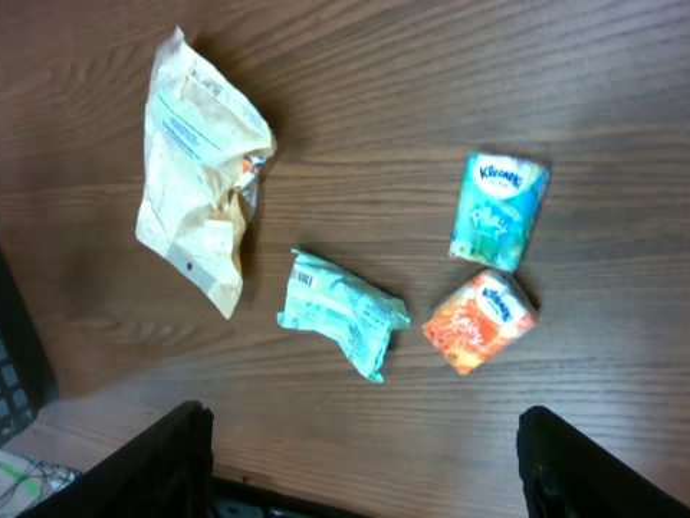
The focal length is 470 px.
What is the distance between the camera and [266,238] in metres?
0.436

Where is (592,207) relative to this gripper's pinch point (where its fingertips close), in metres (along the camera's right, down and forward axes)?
(0.159, -0.069, 0.205)

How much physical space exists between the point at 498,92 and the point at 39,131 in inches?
19.83

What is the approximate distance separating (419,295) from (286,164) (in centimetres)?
15.7

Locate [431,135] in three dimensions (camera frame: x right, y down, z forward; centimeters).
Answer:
(6.4, -9.0, 33.7)

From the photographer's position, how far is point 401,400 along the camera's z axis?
420 millimetres

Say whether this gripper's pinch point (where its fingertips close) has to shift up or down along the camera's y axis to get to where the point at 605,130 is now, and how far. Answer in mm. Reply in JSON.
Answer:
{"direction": "up", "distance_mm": 116}

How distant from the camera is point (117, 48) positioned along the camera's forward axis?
45.2 cm

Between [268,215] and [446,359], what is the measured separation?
7.94 inches

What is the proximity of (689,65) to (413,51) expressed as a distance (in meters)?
0.171

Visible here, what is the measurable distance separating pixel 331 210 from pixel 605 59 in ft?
0.740

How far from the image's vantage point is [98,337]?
61.0 centimetres

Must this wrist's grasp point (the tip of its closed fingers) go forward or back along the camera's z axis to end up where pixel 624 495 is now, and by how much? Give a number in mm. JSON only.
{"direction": "back", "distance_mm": 37}

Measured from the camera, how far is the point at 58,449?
2.469ft

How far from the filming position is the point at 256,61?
15.20 inches

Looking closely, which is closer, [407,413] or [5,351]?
[407,413]

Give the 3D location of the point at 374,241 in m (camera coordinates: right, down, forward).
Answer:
(0.025, -0.015, 0.385)

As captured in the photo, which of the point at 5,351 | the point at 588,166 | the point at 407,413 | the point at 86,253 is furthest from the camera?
the point at 5,351

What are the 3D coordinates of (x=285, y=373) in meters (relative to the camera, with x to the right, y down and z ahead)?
(-0.059, 0.116, 0.477)

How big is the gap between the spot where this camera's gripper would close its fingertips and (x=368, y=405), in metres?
0.360

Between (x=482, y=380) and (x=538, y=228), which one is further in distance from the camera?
(x=482, y=380)

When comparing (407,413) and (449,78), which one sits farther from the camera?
(407,413)

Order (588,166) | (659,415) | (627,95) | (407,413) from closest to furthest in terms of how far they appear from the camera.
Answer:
(627,95) → (588,166) → (659,415) → (407,413)

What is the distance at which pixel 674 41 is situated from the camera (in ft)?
0.834

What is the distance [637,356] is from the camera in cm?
31.4

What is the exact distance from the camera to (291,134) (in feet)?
1.284

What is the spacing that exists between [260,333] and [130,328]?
7.80 inches
